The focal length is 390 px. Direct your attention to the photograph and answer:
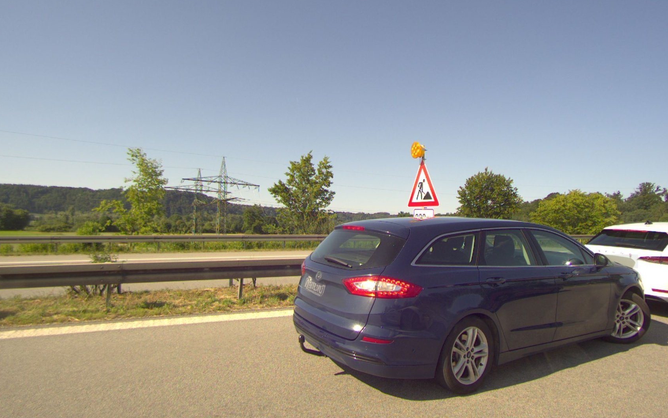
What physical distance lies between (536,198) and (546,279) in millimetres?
45031

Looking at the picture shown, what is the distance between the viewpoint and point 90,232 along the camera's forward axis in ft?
55.4

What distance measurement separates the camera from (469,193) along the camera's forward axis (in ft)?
130

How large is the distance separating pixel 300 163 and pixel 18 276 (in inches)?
884

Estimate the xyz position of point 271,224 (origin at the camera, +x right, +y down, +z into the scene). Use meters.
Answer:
(-4.61, 1.13, 28.47)

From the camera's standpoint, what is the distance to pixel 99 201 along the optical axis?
823 inches

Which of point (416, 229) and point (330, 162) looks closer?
point (416, 229)

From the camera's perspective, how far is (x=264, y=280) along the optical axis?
989 cm

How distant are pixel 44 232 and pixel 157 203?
7090 mm

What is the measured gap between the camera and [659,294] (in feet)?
19.4

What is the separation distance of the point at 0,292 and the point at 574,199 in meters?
45.3

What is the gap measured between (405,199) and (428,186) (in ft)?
2.82

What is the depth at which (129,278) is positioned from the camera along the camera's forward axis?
18.6 ft

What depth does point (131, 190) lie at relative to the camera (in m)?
21.4

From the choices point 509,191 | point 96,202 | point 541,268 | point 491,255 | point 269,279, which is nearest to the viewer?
point 541,268

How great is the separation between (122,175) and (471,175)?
31.6 m

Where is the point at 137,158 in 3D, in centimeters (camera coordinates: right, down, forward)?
(-1128, -277, 2228)

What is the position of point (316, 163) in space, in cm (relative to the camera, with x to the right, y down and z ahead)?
(-120, -309, 2737)

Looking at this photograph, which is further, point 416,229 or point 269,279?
point 269,279

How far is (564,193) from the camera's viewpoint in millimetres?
41510

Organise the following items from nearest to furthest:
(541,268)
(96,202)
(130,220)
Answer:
(541,268), (96,202), (130,220)

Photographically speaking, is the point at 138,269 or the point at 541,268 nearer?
the point at 541,268

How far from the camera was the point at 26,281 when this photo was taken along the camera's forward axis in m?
5.22
